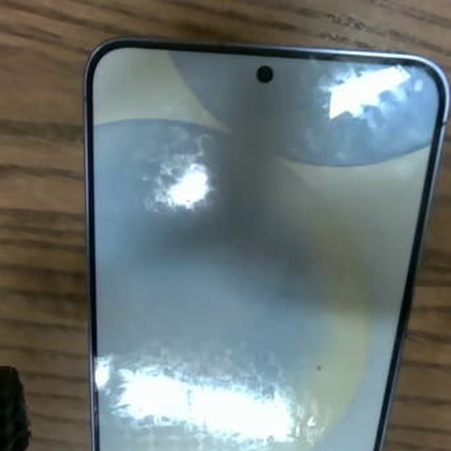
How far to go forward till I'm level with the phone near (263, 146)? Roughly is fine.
Approx. 2 cm.
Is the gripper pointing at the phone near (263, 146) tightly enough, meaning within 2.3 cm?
no
